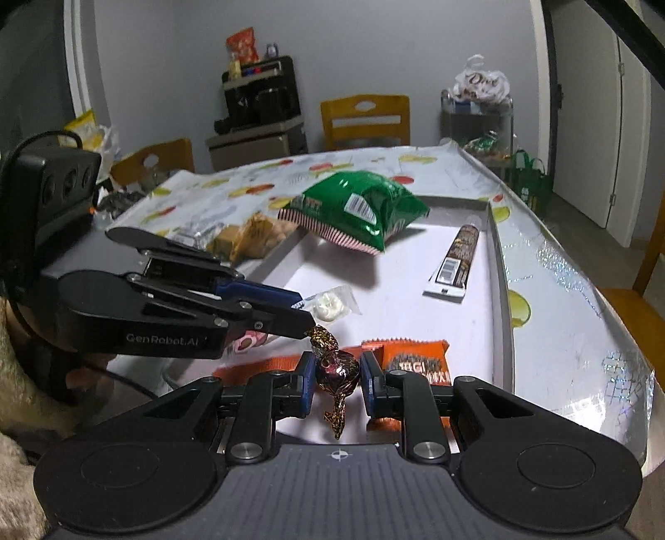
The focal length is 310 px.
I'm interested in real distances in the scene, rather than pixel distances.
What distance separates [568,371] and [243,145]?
1.41 meters

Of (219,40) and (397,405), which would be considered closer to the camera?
(397,405)

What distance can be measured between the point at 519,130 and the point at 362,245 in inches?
64.22

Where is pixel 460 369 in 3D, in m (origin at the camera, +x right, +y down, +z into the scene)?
(0.078, 0.054, 0.185)

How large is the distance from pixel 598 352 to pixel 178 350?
25.2 centimetres

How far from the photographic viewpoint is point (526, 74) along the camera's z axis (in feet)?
3.69

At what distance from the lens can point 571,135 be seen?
1844mm

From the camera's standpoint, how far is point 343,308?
0.684 feet

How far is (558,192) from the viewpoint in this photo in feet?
7.45

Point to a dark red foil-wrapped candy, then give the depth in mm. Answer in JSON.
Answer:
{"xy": [337, 370], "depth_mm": 130}

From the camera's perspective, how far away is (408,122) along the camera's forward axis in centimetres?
127.4

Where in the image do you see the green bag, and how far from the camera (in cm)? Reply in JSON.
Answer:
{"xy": [357, 209], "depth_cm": 26.8}

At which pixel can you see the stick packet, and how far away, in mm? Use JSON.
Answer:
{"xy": [455, 259], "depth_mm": 265}

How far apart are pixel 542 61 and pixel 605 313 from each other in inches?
68.72

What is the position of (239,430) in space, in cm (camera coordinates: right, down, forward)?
(-2.3, 3.3, 6.3)

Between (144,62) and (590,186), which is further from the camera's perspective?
(590,186)

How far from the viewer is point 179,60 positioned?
4.242 ft

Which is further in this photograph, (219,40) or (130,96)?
(219,40)

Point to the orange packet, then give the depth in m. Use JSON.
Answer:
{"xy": [415, 359], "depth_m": 0.170}

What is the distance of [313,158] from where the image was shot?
76.8 cm

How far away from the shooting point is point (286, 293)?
197 millimetres
